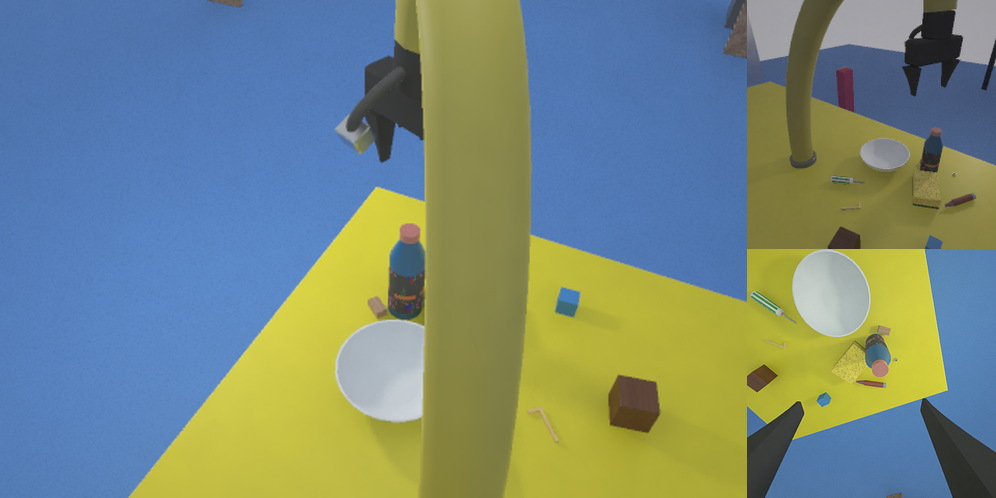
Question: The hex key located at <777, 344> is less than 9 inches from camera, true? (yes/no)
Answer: No.

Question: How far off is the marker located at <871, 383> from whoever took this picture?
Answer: About 17.0 inches.

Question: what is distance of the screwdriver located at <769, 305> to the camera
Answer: About 12.1 inches.

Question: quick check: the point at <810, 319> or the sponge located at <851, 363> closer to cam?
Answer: The point at <810, 319>.

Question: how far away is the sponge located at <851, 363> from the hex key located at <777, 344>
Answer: About 8.5 inches.

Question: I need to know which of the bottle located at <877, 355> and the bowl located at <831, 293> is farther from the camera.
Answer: The bowl.

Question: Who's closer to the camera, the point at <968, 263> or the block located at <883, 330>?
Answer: The block located at <883, 330>.

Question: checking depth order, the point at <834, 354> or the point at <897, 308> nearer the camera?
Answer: The point at <897, 308>.

